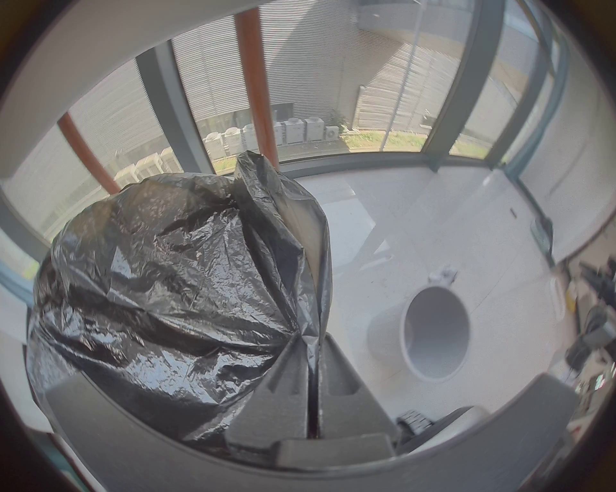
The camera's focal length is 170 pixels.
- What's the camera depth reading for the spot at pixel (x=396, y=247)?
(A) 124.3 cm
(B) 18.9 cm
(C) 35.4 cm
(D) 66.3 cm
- D
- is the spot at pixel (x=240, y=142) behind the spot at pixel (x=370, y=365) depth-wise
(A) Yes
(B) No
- A
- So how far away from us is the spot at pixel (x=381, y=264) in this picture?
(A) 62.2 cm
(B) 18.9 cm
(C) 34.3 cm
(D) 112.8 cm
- A
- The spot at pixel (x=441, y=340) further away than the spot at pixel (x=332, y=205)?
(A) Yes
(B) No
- B
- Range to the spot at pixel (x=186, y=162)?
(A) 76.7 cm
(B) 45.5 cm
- B
